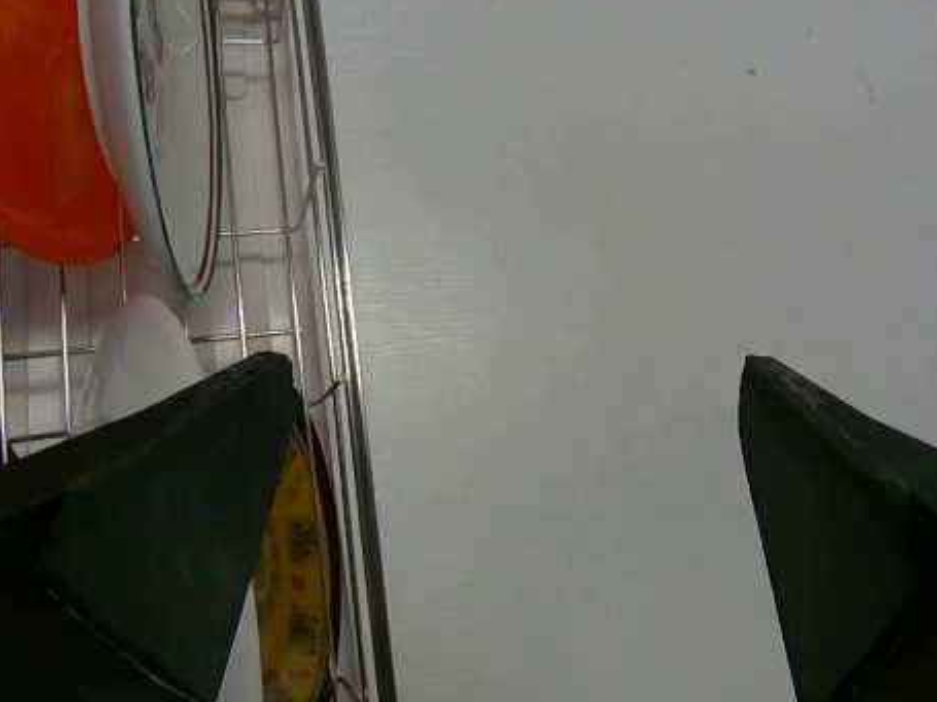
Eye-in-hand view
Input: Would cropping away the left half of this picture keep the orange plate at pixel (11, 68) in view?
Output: no
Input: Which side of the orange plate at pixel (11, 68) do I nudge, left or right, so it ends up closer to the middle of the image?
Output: left
